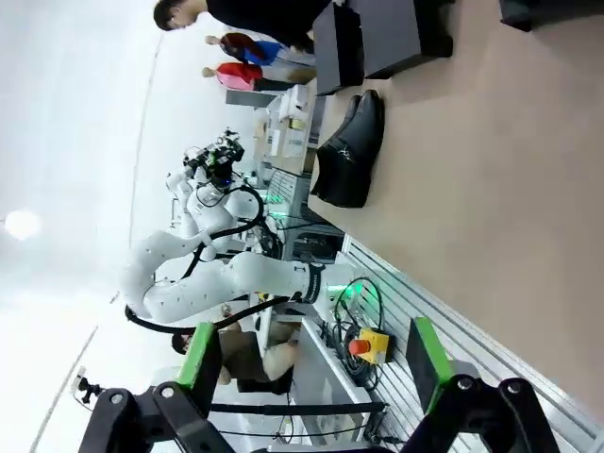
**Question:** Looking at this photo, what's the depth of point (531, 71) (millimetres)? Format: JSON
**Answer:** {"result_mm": 311}

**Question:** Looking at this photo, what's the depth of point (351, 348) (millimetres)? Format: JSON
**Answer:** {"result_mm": 781}

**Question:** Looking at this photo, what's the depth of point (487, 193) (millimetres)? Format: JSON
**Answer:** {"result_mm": 391}

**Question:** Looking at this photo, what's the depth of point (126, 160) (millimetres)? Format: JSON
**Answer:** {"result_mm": 4191}

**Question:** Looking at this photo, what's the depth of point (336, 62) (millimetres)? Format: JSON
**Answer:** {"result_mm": 810}

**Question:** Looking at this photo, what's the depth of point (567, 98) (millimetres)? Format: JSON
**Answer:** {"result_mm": 264}

